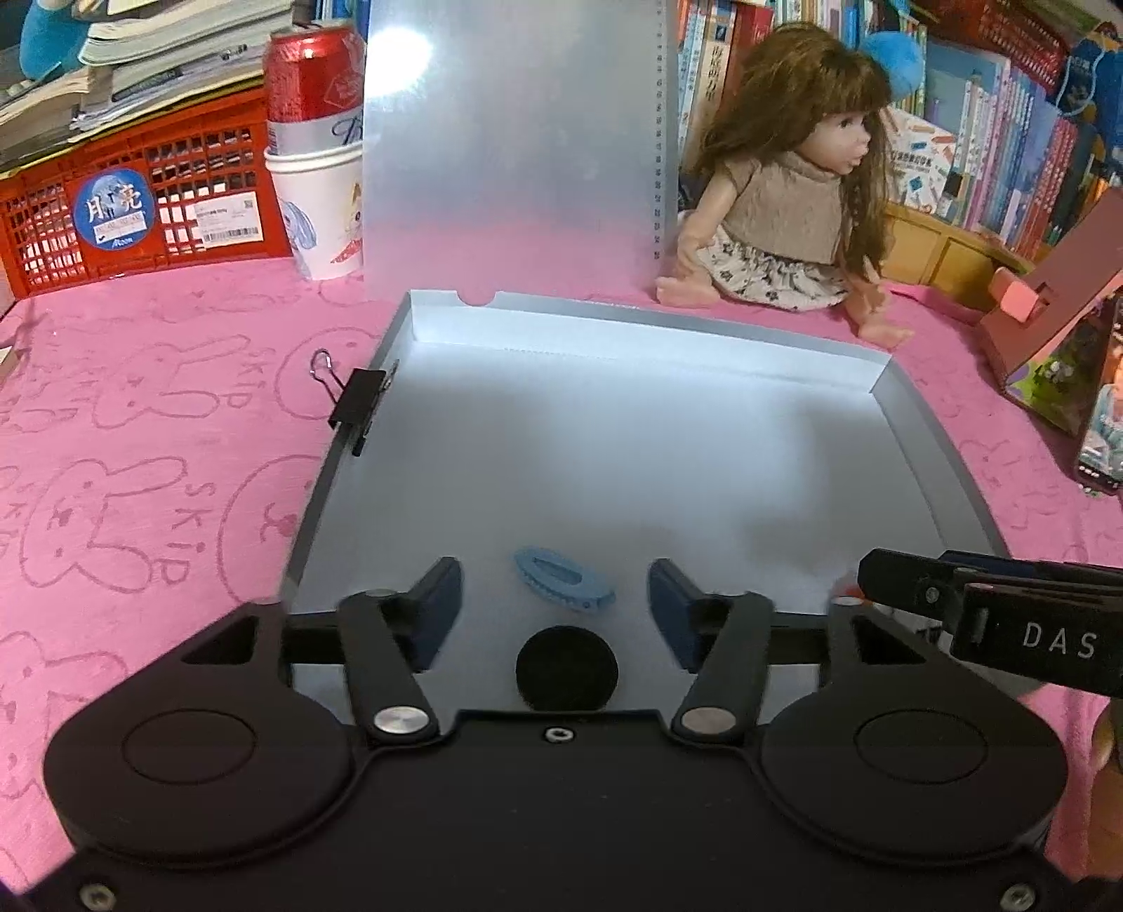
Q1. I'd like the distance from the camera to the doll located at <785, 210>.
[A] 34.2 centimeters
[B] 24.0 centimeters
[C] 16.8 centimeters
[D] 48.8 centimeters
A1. A

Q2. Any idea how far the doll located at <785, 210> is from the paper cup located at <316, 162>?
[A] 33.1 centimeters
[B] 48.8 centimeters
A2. A

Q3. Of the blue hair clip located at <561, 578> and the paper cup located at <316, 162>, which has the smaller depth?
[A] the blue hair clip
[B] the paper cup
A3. A

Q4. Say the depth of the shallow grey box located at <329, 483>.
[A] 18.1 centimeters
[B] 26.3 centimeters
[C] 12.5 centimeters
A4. A

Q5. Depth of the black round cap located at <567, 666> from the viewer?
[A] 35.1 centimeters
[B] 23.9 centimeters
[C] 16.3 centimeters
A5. C

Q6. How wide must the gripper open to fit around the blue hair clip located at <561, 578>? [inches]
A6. 0.6 inches

